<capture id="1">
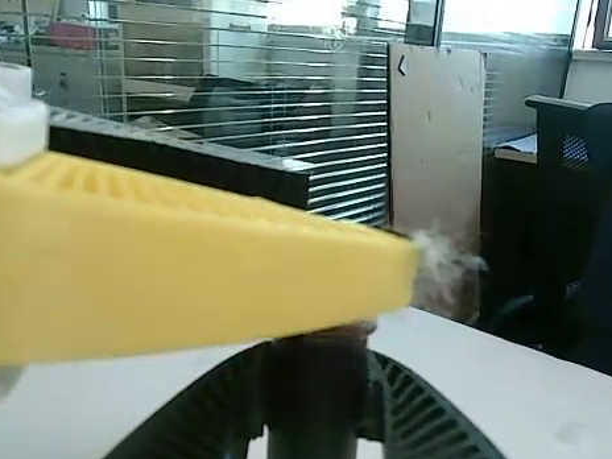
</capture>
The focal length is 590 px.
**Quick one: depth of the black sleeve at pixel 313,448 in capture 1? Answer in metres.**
0.122 metres.

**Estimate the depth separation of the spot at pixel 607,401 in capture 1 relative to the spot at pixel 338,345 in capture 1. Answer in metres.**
0.290 metres.

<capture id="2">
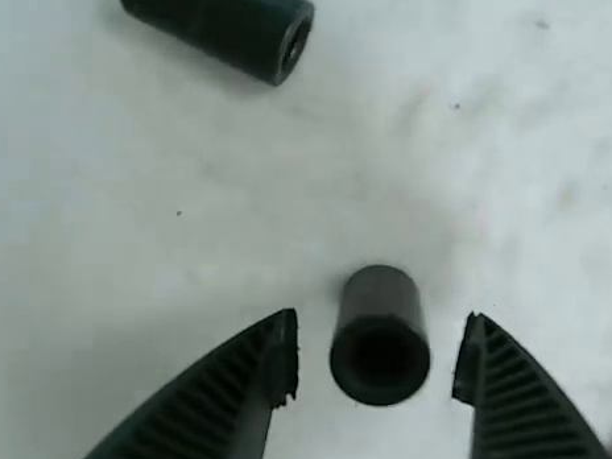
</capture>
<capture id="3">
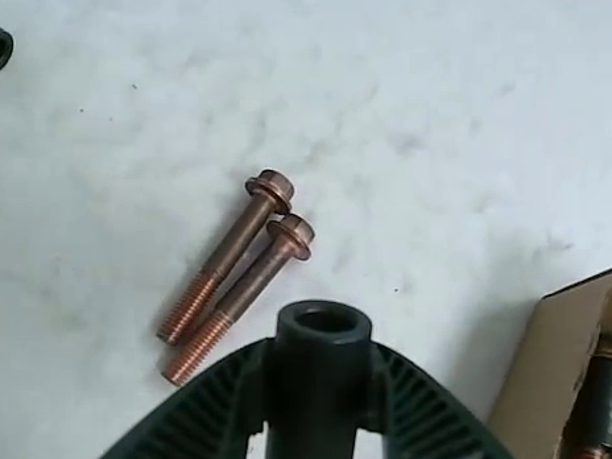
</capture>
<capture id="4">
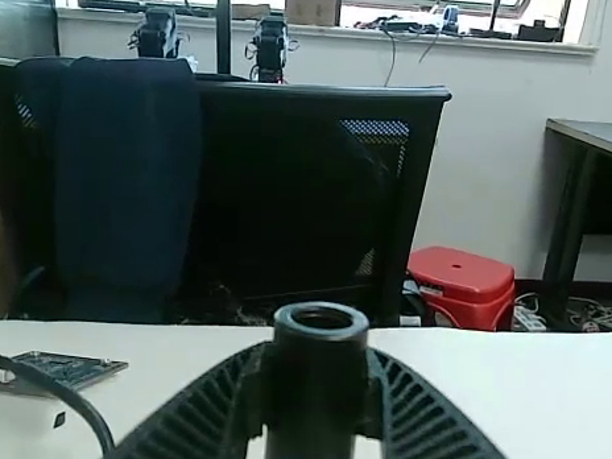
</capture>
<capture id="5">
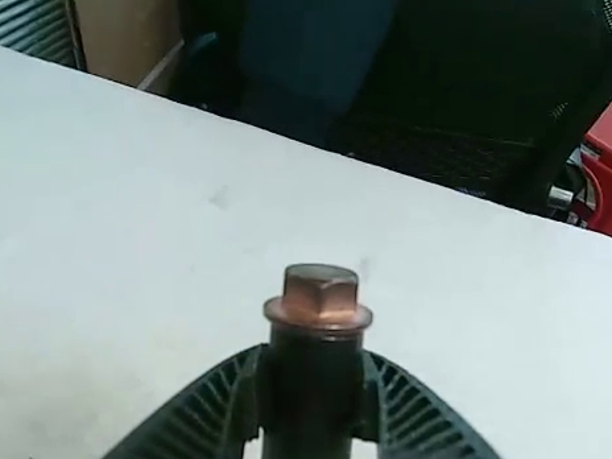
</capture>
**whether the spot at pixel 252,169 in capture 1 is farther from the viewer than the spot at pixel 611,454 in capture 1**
Nope.

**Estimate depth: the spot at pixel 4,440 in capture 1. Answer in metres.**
0.343 metres.

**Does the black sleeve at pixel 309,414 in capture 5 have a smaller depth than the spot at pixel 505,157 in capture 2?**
Yep.

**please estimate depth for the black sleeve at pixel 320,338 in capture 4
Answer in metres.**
0.121 metres.

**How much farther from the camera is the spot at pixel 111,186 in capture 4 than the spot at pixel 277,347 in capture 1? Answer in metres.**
0.524 metres.

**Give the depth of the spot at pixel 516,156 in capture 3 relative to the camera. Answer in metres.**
0.277 metres.

